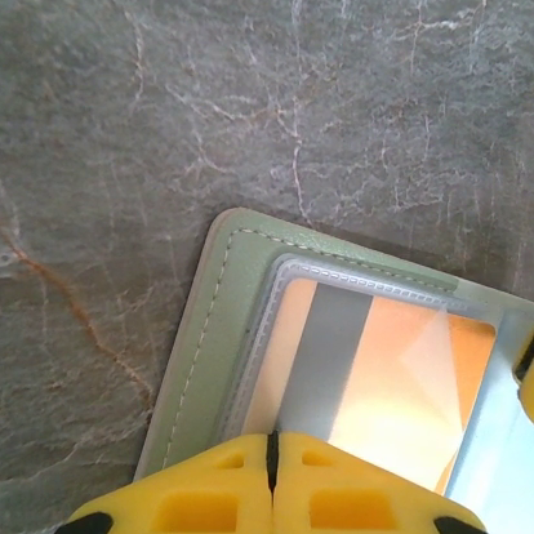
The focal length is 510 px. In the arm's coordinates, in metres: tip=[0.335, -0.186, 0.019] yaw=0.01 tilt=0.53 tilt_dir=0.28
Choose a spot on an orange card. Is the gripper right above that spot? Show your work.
Orange card: at (374, 374)
Going straight down, the gripper lands at: (248, 433)
Offset right in the image ≈ 0.026 m
Offset up in the image ≈ 0.009 m
Image right, in the arm's axes = (cos(yaw), sin(yaw)) = (cos(0.01), sin(0.01)) = (1.000, 0.010)
Image up, in the arm's axes = (-sin(yaw), cos(yaw)) = (-0.010, 1.000)
Move = offset right × image right + offset up × image up = 0.026 × (1.000, 0.010) + 0.009 × (-0.010, 1.000) = (0.026, 0.009) m
Target = tip + move = (0.335, -0.186) + (0.026, 0.009) = (0.361, -0.177) m
Distance to move = √(0.026² + 0.009²) = 0.028 m
Lined up (within 0.02 m)? 0.028 ≥ 0.02, so no
